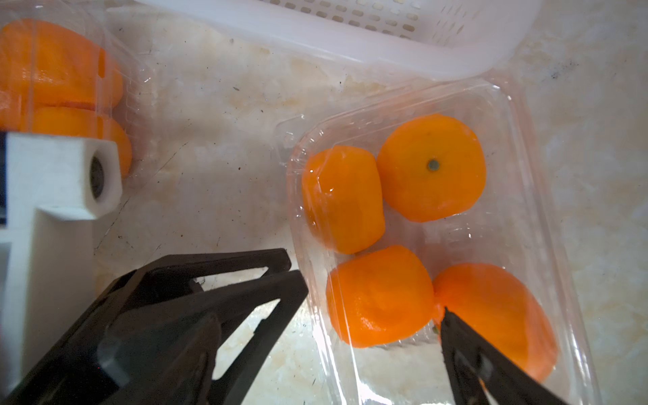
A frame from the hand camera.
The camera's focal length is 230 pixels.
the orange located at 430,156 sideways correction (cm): right: 7.1
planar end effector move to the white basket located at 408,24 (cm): right: 7.5 / up: 12.9
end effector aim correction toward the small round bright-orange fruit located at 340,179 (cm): right: 0.9 / up: 2.7
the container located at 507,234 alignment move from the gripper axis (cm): right: 15.9 / down: 2.8
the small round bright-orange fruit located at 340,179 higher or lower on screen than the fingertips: higher
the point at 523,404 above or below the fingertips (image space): below
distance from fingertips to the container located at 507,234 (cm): 19.3
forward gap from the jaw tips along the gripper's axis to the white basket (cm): 19.4
